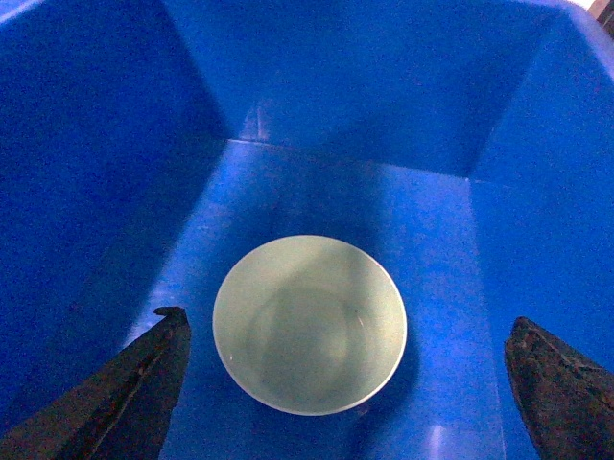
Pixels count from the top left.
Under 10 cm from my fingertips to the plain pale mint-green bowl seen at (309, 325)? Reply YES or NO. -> NO
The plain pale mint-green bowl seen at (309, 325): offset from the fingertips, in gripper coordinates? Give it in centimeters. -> 1.5 cm left; 12.4 cm down; 13.3 cm forward
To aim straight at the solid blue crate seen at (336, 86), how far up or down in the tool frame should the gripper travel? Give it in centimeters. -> 1.4 cm up
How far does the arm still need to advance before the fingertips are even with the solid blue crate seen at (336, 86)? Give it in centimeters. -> 29.7 cm
